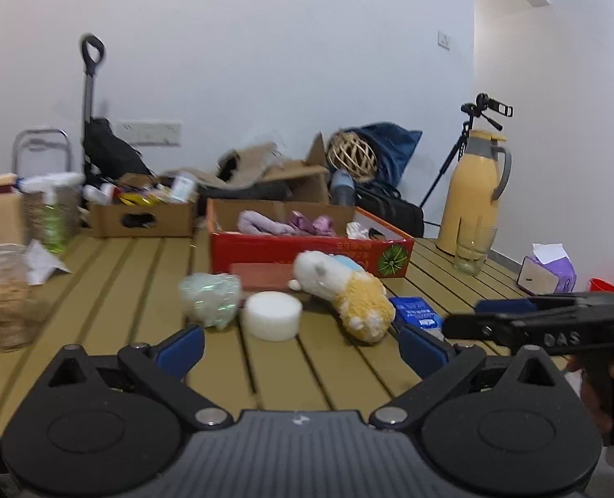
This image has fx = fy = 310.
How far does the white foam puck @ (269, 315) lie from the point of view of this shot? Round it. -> approx. 30cm
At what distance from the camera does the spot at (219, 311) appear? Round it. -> approx. 30cm
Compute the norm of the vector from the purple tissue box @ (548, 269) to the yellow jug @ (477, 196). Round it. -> approx. 24cm
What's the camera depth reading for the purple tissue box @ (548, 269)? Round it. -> approx. 47cm
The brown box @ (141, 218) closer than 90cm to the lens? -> yep
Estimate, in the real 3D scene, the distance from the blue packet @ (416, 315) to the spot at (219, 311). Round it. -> approx. 23cm
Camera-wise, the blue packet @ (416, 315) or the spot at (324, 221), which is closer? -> the blue packet @ (416, 315)
